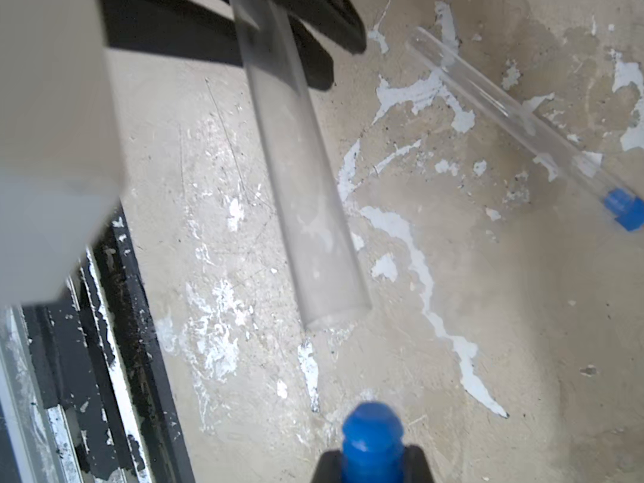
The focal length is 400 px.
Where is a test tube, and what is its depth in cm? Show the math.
Location: (563, 159)
Opposite edges: (408, 40), (643, 224)
Size in pixels = √((643 - 408)² + (224 - 40)²) = 298 px
Actual size ≈ 16.1 cm
Distance from the camera = focal length · actual size / size in pixels = 400 · 16.1 / 298 = 21.6 cm
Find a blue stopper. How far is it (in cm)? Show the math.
Location: (373, 427)
Opposite edges: (342, 467), (401, 467)
Size in pixels = 401 - 342 = 59 px
Actual size ≈ 1.3 cm
Distance from the camera = focal length · actual size / size in pixels = 400 · 1.3 / 59 = 8.8 cm
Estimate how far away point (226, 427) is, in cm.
25.5
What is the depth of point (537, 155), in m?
0.230
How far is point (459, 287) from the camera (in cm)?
23.7
